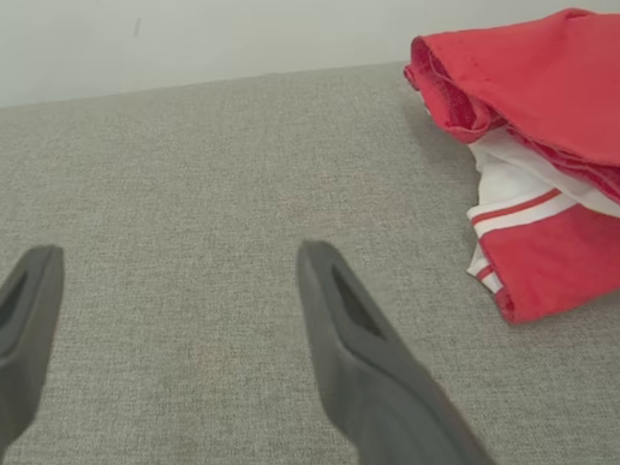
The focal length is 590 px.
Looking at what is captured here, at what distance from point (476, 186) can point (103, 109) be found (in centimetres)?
26.6

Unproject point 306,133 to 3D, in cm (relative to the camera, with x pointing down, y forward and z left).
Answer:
(-5.9, 35.8, 0.3)

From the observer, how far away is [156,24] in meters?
0.562

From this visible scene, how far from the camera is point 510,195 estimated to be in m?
0.268

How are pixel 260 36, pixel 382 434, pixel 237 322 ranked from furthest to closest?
pixel 260 36 → pixel 237 322 → pixel 382 434

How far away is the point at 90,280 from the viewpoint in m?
0.258

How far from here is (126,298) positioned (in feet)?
0.820

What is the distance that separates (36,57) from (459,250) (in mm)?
488

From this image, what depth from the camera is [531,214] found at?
0.842 feet

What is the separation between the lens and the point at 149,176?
32.6cm

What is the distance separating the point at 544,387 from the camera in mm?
221

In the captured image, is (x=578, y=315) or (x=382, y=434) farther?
(x=578, y=315)

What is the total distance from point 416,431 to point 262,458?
13.8 centimetres

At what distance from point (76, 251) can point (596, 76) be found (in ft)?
0.812

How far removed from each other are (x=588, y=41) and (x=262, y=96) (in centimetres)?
19.6

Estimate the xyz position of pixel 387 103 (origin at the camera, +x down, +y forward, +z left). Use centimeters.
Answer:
(-8.1, 38.7, -4.7)

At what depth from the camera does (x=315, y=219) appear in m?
0.289

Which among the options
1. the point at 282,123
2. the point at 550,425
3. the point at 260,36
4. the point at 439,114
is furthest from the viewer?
the point at 260,36

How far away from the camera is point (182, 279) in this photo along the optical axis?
258mm

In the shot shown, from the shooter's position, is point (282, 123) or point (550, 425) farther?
point (282, 123)

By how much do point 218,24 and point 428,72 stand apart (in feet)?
1.038

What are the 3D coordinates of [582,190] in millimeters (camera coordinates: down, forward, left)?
(-16, 244, -101)

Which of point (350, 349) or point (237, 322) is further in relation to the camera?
point (237, 322)
